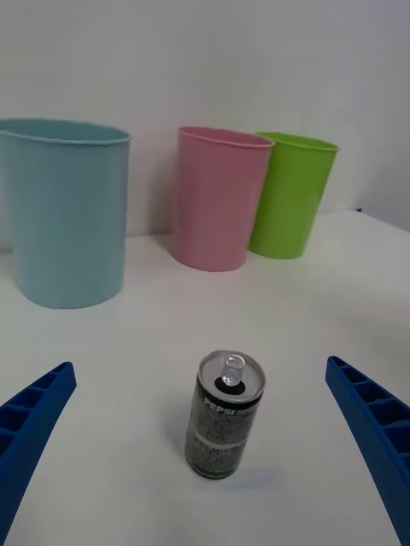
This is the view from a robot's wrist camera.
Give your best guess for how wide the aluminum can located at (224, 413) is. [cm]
Looks like 4.9 centimeters.

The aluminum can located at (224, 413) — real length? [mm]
It's about 112 millimeters long.

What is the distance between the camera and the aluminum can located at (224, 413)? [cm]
The aluminum can located at (224, 413) sits about 24.1 centimeters away.

